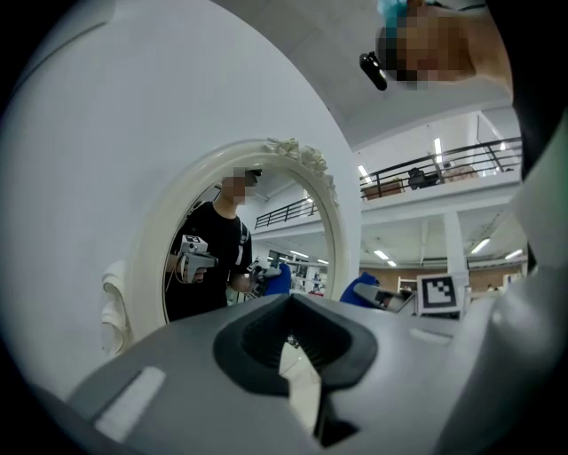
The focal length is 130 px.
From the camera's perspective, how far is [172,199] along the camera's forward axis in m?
0.157

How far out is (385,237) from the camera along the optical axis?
320.9 centimetres

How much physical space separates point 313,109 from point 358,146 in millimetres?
3904

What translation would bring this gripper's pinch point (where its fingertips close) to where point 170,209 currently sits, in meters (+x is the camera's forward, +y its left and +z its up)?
(0.045, 0.175, 0.079)

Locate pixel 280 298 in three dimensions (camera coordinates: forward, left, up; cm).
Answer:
(9.8, 0.6, -5.6)

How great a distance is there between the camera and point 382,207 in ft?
7.325

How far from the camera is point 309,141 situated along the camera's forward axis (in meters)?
0.461

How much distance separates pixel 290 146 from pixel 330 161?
1.061 feet

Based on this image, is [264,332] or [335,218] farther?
[335,218]

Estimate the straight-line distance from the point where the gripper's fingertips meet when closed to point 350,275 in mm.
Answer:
480

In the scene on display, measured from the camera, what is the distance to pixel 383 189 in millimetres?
2541

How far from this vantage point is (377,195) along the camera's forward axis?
263.7 cm

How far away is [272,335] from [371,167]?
511.8 cm

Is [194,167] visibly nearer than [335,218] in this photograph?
Yes

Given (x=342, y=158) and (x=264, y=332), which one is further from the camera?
(x=342, y=158)

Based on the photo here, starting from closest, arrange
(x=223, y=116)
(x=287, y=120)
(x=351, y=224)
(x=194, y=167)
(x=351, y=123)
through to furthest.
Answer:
(x=194, y=167)
(x=223, y=116)
(x=287, y=120)
(x=351, y=224)
(x=351, y=123)

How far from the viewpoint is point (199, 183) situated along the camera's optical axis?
184 millimetres

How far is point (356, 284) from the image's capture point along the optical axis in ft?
0.830

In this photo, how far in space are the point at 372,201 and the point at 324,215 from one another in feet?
8.591

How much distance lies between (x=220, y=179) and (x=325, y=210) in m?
0.337

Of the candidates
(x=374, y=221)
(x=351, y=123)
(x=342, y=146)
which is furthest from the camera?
(x=351, y=123)

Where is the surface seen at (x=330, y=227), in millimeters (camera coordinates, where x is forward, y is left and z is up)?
(456, -153, -2)

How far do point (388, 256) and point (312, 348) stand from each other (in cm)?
587.4

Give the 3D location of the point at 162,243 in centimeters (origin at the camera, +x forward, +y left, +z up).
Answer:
(14.5, 17.3, -2.3)

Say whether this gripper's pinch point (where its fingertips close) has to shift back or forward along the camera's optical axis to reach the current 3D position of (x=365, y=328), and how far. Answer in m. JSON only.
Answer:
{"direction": "back", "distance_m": 0.060}

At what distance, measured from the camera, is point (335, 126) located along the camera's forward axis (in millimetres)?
710

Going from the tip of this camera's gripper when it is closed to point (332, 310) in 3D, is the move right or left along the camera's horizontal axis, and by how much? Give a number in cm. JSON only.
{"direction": "right", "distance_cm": 2.0}
